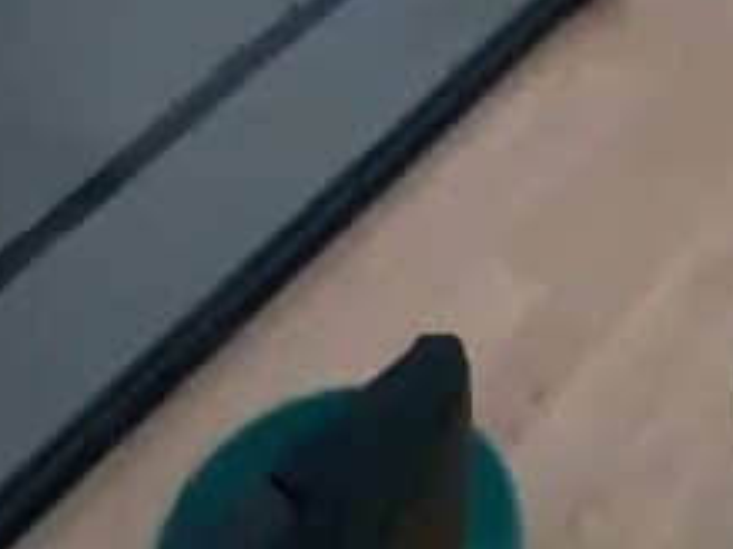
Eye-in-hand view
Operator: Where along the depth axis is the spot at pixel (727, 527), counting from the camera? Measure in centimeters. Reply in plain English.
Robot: In camera coordinates, the spot at pixel (727, 527) has a depth of 47.3 cm.
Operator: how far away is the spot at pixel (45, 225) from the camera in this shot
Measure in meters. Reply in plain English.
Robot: In this image, the depth of the spot at pixel (45, 225) is roughly 1.825 m.
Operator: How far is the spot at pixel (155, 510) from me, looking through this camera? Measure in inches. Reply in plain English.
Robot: From the lens, the spot at pixel (155, 510) is about 21.7 in away.
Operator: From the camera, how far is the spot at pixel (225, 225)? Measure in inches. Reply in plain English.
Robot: Looking through the camera, the spot at pixel (225, 225) is about 68.1 in away.
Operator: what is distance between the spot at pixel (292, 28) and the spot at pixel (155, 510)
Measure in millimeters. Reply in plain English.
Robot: The estimated distance from the spot at pixel (155, 510) to the spot at pixel (292, 28) is 1575 mm.
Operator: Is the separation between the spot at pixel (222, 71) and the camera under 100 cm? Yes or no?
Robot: No.
